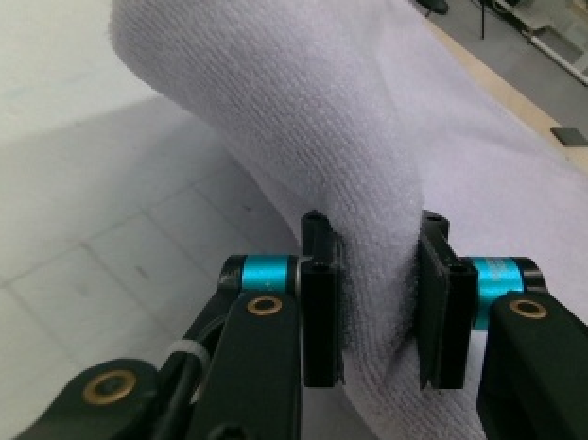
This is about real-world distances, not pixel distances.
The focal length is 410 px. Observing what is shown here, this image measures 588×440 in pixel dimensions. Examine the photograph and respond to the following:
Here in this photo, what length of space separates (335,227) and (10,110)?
0.384 feet

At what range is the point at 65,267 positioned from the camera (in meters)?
0.115

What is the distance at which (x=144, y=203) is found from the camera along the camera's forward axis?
5.34 inches

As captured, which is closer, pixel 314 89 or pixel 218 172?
pixel 314 89

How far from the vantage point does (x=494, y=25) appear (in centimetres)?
249.2

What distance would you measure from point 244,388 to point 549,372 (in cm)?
4.1

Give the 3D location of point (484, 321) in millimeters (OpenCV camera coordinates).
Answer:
(36, 19, 74)

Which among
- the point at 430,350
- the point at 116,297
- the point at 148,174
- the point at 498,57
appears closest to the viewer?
the point at 430,350

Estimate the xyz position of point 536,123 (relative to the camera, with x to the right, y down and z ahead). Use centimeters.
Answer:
(20.4, -8.1, 32.8)

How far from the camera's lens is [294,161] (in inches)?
3.52

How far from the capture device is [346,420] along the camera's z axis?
11.6 centimetres

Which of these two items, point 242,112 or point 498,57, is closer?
point 242,112

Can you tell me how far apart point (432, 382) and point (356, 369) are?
0.64 inches

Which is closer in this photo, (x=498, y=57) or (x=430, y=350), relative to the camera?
(x=430, y=350)

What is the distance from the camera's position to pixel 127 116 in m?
0.155

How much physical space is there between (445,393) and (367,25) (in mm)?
164

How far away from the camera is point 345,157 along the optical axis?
0.282 ft

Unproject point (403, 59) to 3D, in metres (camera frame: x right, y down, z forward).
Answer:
(0.054, -0.078, 0.196)

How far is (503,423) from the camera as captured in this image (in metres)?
0.065

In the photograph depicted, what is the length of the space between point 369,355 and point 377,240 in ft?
0.080

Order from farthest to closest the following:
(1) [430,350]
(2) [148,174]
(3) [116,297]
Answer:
(2) [148,174] > (3) [116,297] > (1) [430,350]

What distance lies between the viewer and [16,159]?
0.130 m

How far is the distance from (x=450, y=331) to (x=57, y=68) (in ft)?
0.528
